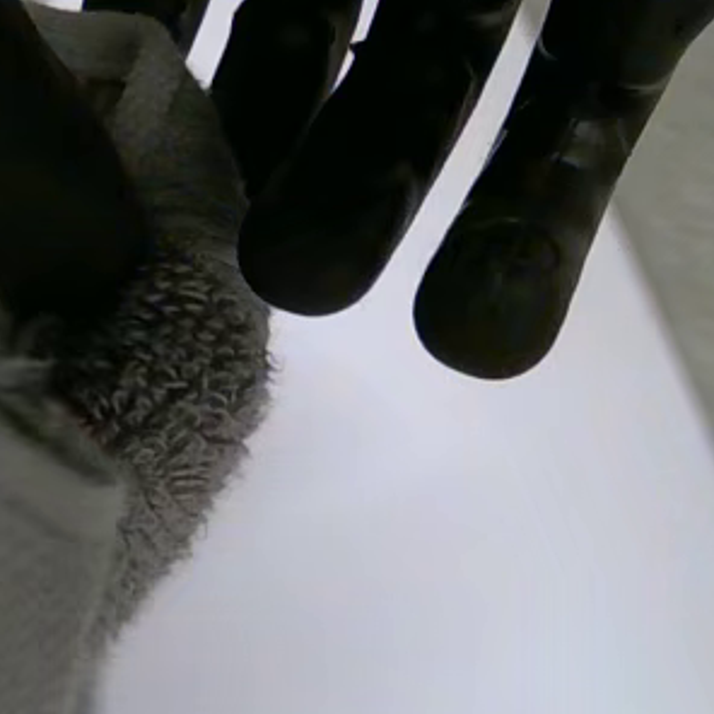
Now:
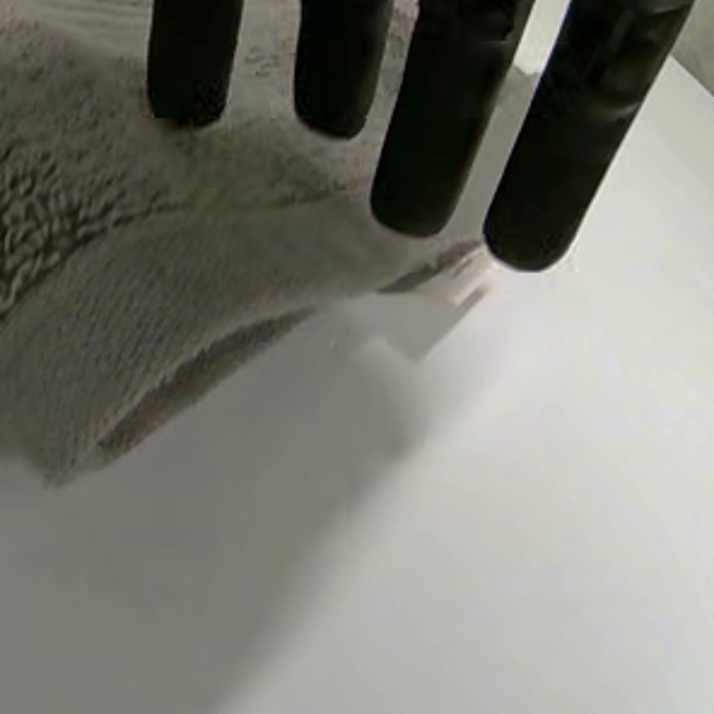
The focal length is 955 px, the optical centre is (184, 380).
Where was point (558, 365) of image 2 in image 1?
out of view
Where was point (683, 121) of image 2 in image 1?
[675, 520]
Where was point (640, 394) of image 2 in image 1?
out of view
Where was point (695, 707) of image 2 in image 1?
out of view
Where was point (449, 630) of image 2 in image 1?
out of view
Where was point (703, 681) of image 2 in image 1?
out of view
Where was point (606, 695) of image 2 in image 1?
out of view
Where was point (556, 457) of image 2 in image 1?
out of view
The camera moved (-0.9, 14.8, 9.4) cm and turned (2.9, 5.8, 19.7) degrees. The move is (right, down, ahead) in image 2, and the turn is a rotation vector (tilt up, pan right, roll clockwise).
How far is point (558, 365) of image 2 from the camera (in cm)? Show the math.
Same point in image 1: out of view, so can't triangulate
Depth by eye: about 23.2 cm
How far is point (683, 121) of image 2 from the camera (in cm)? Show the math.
Same point in image 1: (675, 520)
Lens distortion: small
With the camera's turn undone = (675, 520) rotated by (-2.9, -5.8, -19.7) degrees = (587, 410)
Parallax in y = 410 - 121 = 289 px
Pixels from centre = 410 - 380 = 30 px
Depth = (focal length * move down - pixels from centre * move ahead) / parallax = (955 * 14.8 - 30 * 9.4) / 289 = (14134 - 282) / 289 = 13852 / 289 = 47.9 cm
